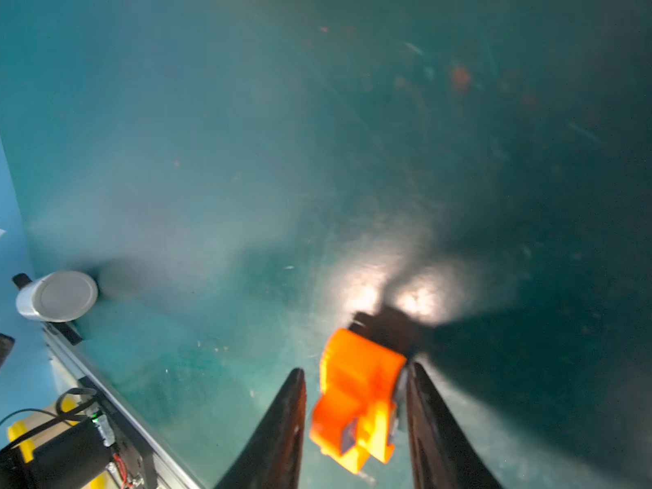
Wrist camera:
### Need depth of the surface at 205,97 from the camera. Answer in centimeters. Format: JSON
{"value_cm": 14.8}

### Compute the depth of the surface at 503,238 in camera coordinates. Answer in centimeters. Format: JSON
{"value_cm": 7.9}

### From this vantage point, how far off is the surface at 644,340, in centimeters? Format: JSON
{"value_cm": 6.6}

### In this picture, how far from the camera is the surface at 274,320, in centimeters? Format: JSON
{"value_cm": 15.6}

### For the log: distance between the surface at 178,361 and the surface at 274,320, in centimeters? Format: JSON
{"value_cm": 13.6}

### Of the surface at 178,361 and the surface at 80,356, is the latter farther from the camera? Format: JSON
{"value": true}

